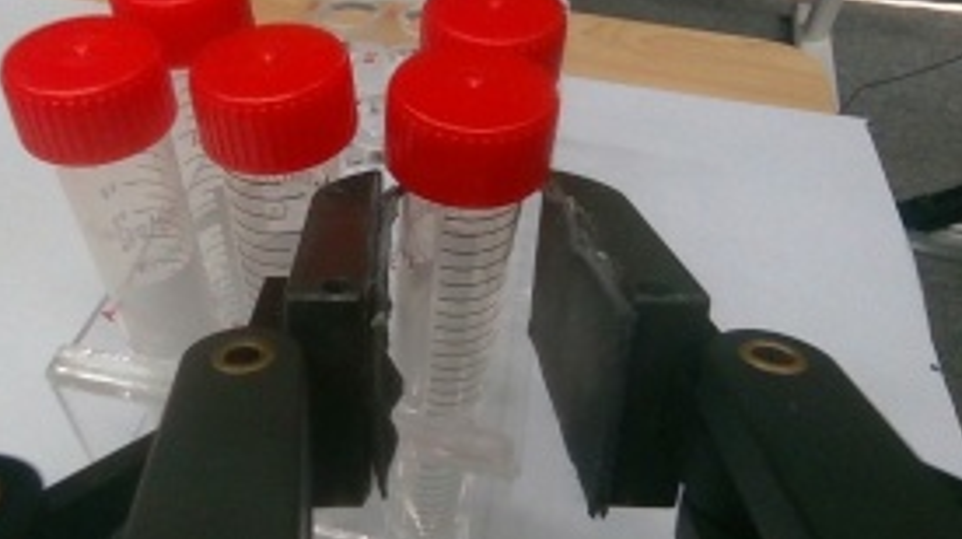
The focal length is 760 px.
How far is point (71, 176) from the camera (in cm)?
10.1
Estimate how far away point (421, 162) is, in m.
0.077
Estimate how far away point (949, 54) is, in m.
1.548
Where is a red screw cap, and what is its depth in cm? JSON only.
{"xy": [474, 103], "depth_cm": 7.6}
